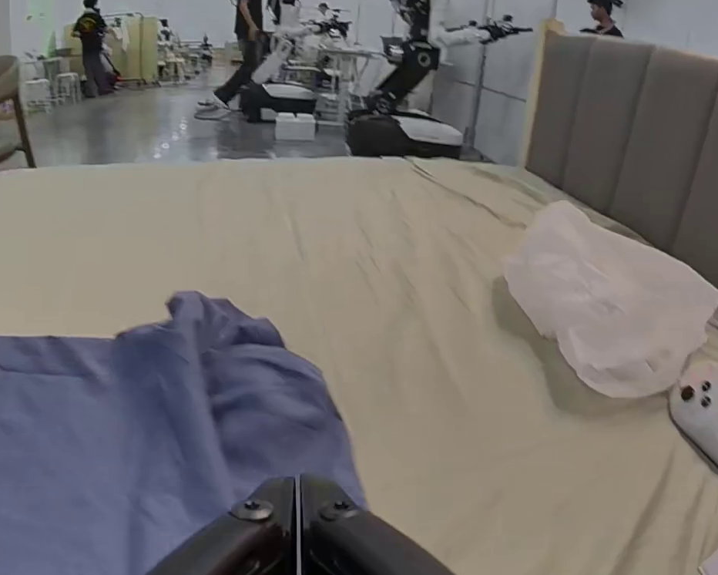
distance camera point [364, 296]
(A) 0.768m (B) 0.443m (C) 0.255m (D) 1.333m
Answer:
B
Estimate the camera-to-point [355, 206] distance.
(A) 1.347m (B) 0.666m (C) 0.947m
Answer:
B
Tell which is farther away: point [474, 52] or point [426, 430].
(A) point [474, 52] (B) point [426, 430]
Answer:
A
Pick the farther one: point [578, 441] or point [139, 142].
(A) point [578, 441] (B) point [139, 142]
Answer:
B
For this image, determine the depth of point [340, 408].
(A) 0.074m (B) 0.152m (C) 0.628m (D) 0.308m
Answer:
D
